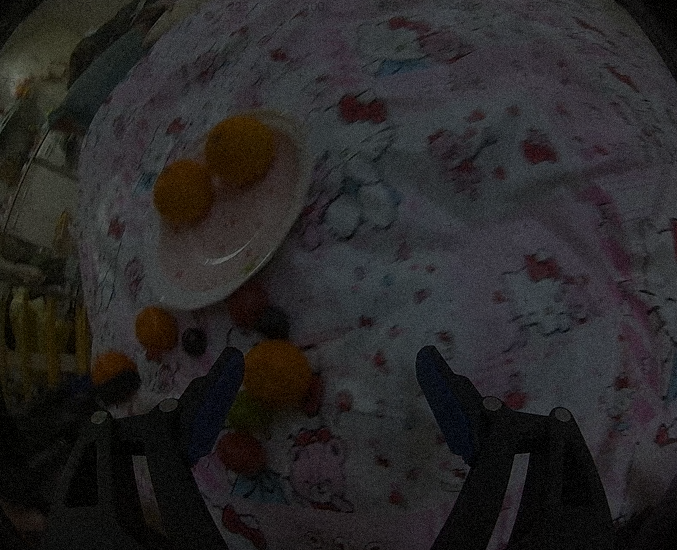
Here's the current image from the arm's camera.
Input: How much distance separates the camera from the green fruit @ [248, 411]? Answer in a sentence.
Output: In this image, the depth of the green fruit @ [248, 411] is roughly 15.3 cm.
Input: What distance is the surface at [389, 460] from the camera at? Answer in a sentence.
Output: In camera coordinates, the surface at [389, 460] has a depth of 11.9 cm.
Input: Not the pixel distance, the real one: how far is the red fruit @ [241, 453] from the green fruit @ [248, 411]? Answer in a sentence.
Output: The red fruit @ [241, 453] and the green fruit @ [248, 411] sit about 3.0 cm from each other.
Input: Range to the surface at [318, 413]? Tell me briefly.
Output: The surface at [318, 413] is at a depth of 15.2 cm.
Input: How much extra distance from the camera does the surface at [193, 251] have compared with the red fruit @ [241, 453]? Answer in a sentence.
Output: The additional distance from the camera to the surface at [193, 251], beyond the red fruit @ [241, 453], is 9.1 cm.
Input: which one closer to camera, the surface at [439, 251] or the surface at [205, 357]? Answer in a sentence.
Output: Of the surface at [205, 357] and the surface at [439, 251], the one nearer the lens is the surface at [439, 251].
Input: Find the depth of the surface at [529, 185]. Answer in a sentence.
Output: From where the picture was taken, the surface at [529, 185] is about 13.8 cm away.
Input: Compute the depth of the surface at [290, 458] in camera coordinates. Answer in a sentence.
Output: The image puts the surface at [290, 458] at a depth of 14.5 cm.
